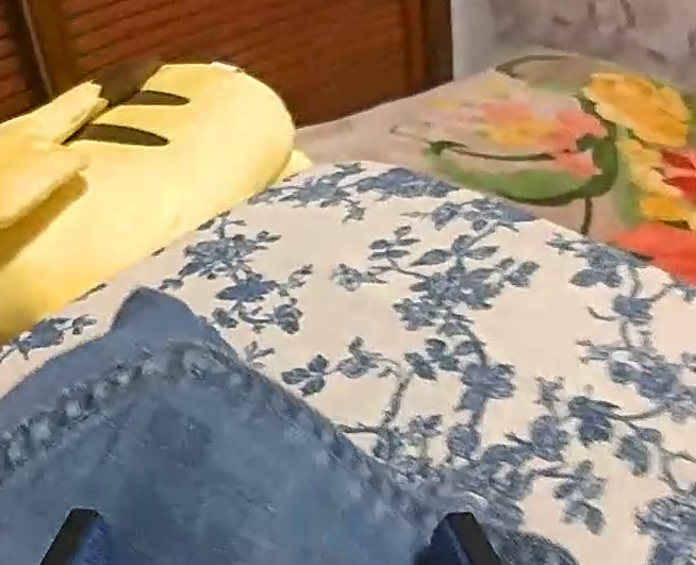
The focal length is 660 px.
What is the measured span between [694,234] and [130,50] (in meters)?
0.748

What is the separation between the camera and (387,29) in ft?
3.643

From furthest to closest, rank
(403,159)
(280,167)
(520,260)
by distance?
(403,159) > (280,167) > (520,260)

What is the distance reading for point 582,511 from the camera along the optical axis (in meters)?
0.183

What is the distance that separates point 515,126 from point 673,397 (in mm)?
805

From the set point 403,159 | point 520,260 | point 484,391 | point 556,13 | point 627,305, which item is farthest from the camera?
point 556,13

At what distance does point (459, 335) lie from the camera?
24.8 centimetres

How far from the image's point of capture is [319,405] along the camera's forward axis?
22.3 centimetres

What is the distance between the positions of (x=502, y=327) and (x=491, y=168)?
61.7cm

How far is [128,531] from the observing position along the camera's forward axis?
11.2 centimetres

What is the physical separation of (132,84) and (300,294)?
18.23 inches

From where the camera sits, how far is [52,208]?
497 millimetres

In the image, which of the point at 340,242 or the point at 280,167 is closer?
the point at 340,242

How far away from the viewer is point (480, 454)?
7.99 inches

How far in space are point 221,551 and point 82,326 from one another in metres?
0.187

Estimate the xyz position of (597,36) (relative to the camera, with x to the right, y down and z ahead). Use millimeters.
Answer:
(775, -761, 1817)

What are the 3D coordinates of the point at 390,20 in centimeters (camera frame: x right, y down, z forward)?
(8.4, -46.9, 111.1)

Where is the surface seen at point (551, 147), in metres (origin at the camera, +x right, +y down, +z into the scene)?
(0.299, -0.200, 0.914)

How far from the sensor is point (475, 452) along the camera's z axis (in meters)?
0.204

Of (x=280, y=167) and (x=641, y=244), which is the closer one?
(x=280, y=167)

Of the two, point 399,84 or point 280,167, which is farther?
point 399,84

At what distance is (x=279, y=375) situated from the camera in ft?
0.776

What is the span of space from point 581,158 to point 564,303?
719mm
